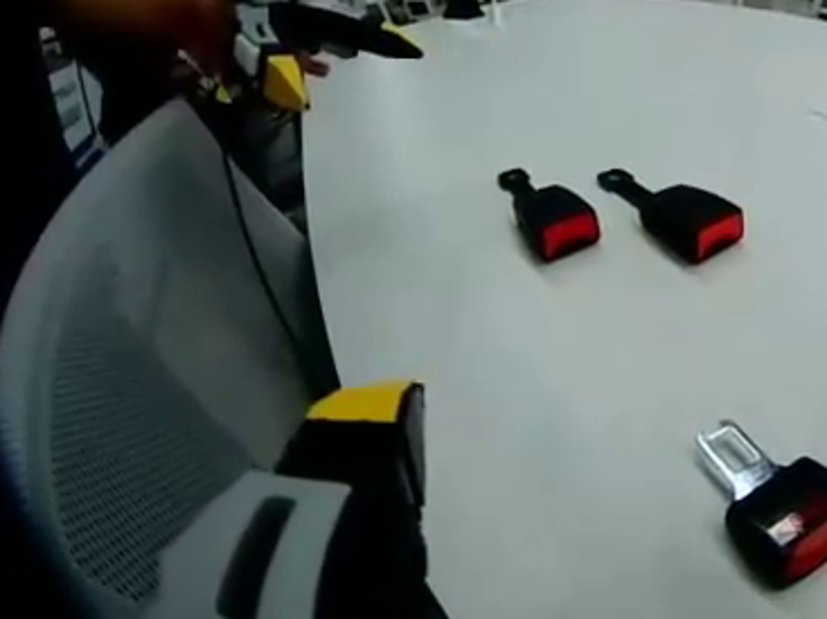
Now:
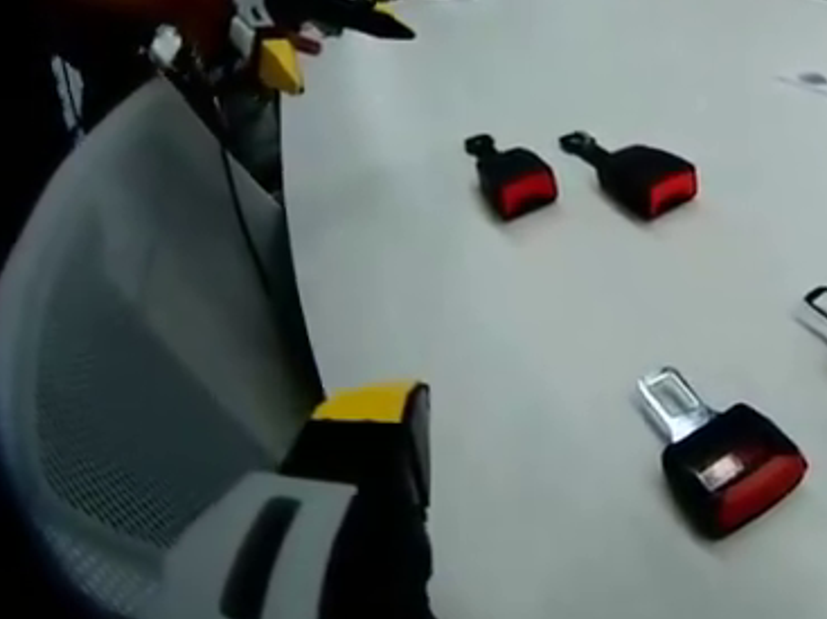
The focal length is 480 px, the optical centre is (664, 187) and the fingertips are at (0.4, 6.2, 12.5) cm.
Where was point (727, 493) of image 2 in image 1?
[797, 547]
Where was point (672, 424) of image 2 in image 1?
[735, 480]
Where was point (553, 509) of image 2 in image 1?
[613, 565]
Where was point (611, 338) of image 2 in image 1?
[662, 387]
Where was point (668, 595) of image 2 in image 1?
out of view
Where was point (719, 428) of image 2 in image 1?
[785, 483]
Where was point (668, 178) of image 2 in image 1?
[715, 222]
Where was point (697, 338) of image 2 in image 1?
[750, 388]
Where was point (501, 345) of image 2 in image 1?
[547, 394]
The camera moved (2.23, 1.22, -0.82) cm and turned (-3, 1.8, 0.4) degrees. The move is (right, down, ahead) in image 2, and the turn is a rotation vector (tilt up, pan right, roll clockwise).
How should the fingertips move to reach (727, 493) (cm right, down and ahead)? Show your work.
Match in image 1: (797, 547)
Lens distortion: too large to triangulate
Estimated depth ~ 15.4 cm
Right of the camera ~ 2.4 cm
Down from the camera ~ 11.6 cm
From the fingertips = (right, down, depth) - fingertips = (2.4, 11.6, 15.4) - (0.4, 6.2, 12.5) = (2.0, 5.4, 2.9) cm
Between the fingers? no
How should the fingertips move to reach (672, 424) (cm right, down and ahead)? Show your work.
Match in image 1: (735, 480)
Lens distortion: too large to triangulate
Estimated depth ~ 20.2 cm
Right of the camera ~ 0.4 cm
Down from the camera ~ 11.0 cm
From the fingertips = (right, down, depth) - fingertips = (0.4, 11.0, 20.2) - (0.4, 6.2, 12.5) = (0.0, 4.8, 7.7) cm
Between the fingers? no
